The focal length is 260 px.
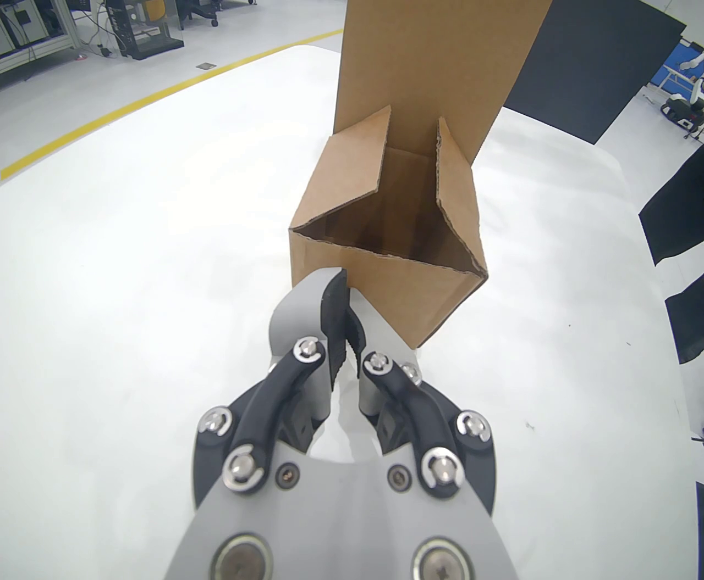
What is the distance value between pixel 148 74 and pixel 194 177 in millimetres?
2456

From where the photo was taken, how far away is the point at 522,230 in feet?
0.83

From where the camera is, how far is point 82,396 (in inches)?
5.31

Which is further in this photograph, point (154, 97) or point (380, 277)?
point (154, 97)

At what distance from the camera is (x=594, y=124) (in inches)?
29.25

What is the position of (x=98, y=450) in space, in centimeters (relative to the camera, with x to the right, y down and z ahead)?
(-12.4, 7.9, 12.3)

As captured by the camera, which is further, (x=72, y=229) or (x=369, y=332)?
(x=72, y=229)

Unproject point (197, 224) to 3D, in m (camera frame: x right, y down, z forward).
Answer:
(-0.118, -0.056, 0.209)

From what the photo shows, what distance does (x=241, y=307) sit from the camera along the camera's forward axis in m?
0.17

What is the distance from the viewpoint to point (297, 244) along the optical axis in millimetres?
107

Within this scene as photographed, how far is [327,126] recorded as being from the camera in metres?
0.32

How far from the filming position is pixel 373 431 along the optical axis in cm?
14.4

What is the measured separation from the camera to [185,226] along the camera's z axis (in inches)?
8.15

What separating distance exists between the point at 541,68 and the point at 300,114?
0.87 m

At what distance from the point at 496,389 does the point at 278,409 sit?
0.15 meters

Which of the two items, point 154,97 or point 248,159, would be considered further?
point 154,97

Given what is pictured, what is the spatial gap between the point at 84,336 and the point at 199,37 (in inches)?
136.13

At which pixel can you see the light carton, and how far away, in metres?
(384, 281), 0.109 metres
